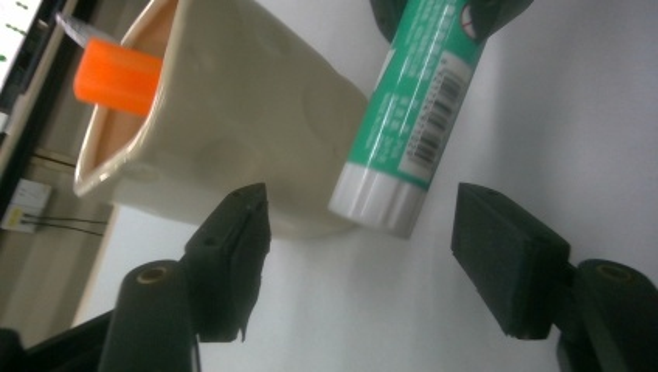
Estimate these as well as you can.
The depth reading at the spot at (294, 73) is 135 millimeters.
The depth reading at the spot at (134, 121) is 154 millimeters.
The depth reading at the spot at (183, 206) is 133 millimeters.
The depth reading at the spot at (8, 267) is 1105 millimeters.
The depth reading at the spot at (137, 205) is 134 millimeters.
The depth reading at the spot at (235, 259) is 70 millimeters.
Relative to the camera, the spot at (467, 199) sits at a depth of 89 millimeters.
